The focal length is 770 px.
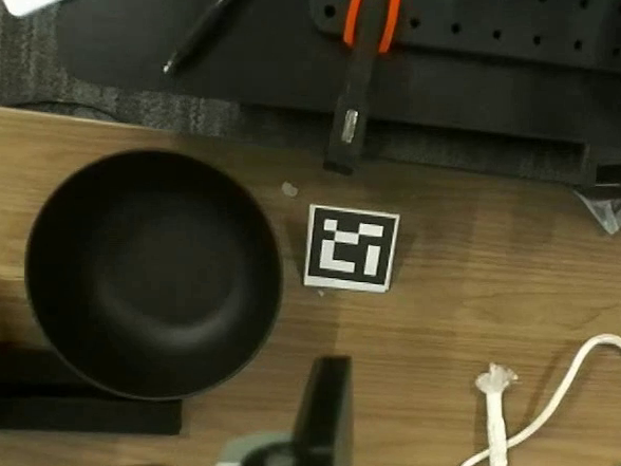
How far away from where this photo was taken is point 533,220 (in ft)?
1.958

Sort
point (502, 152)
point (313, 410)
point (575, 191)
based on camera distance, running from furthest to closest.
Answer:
point (575, 191), point (502, 152), point (313, 410)

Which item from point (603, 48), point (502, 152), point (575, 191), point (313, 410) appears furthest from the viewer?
point (575, 191)

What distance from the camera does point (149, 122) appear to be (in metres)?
1.308

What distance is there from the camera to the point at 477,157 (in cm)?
55.5

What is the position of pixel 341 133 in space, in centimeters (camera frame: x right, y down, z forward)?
(1.9, -5.7, 45.2)

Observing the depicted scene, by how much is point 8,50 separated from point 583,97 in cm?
107.3

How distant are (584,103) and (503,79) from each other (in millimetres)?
55

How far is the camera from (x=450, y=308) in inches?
23.87

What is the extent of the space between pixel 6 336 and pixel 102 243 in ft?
0.362

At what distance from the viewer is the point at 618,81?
48.0 cm

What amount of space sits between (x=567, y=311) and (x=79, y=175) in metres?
0.376

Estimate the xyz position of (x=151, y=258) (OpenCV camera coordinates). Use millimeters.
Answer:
(-118, 20, 607)

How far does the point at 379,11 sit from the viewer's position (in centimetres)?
46.6

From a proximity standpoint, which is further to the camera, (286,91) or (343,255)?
(343,255)

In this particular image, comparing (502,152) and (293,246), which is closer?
(502,152)

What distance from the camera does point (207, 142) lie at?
1.986 ft

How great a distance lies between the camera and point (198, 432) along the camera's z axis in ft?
2.061

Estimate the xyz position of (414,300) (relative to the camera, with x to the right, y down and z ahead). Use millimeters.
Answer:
(83, 54, 608)

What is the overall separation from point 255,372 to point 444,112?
26.2 centimetres

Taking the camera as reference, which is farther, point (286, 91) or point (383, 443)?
point (383, 443)

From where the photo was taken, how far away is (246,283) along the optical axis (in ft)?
1.954

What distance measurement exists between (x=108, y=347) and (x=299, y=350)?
0.141 metres
